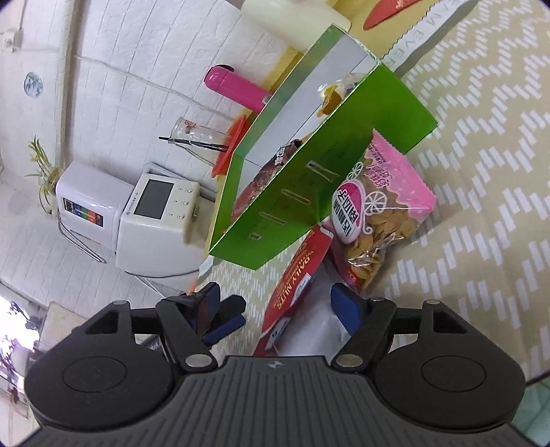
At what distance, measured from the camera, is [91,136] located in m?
0.718

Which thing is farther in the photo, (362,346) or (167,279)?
(167,279)

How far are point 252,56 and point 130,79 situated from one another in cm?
36.9

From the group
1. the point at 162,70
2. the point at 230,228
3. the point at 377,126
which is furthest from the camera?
the point at 162,70

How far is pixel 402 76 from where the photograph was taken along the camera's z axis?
0.686 feet

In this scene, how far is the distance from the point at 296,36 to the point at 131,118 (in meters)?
0.576

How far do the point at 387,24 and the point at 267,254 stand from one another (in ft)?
1.245

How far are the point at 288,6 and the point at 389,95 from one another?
1.313 feet

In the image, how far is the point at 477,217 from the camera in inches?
4.41

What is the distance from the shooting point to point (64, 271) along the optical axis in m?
0.842

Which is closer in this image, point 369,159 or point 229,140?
point 369,159

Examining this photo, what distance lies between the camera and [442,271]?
0.122m

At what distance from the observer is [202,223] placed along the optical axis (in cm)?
85.6

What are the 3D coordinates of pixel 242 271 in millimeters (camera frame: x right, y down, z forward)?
(-52, 73, 380)

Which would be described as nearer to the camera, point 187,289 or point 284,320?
point 284,320

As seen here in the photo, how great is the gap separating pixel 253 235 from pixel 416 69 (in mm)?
246

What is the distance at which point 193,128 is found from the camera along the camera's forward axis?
0.590 m

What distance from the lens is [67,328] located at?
0.736 m

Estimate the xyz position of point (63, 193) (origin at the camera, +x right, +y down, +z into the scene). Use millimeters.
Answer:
(-719, -102, 641)

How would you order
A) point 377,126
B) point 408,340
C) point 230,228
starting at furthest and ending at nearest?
point 230,228 > point 377,126 > point 408,340

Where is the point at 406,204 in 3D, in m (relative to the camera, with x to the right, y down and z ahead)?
(0.068, -0.010, 0.121)

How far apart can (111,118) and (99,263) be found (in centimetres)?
66.4

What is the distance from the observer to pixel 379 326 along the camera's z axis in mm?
72
